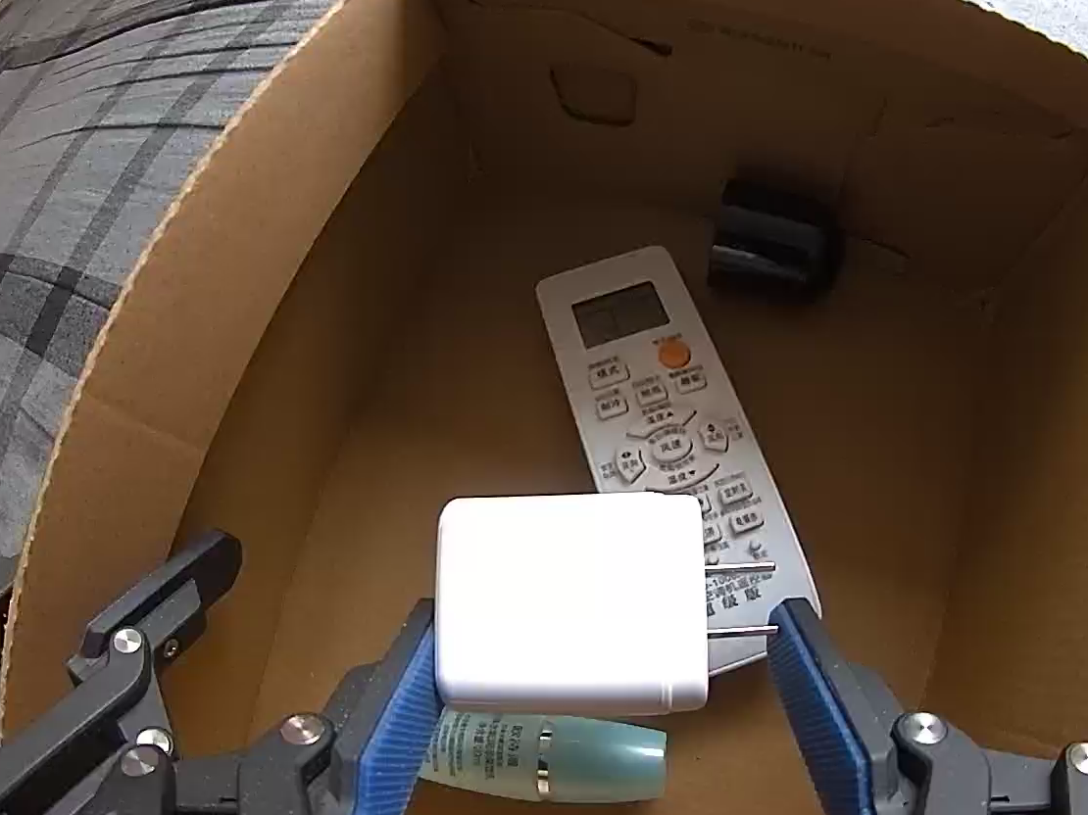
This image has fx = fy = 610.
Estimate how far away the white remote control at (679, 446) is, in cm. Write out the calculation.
Real size ≈ 4.7 cm
Edge pixels: (595, 483), (745, 418)
Size in the image = sqrt((745 - 595)^2 + (483 - 418)^2) = 163 px
Depth = focal length * real size / size in the image = 610 * 4.7 / 163 = 17.6 cm
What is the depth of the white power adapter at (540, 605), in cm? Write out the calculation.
Real size ≈ 4.9 cm
Edge pixels: (436, 608), (705, 602)
Size in the image = sqrt((705 - 436)^2 + (608 - 602)^2) = 269 px
Depth = focal length * real size / size in the image = 610 * 4.9 / 269 = 11.1 cm
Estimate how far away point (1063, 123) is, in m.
0.111
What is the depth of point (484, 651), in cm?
10.2
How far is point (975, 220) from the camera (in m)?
0.162
